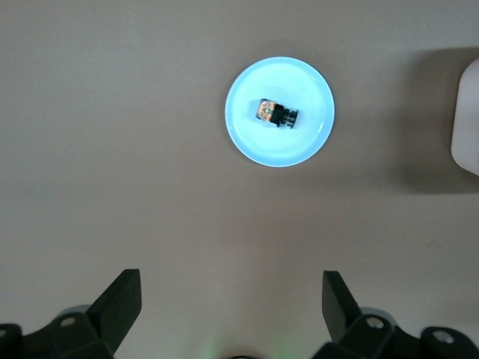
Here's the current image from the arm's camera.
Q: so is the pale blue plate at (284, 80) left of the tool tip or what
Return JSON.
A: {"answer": false}
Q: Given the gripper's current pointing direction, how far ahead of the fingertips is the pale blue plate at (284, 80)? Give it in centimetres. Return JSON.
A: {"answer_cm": 37.8}
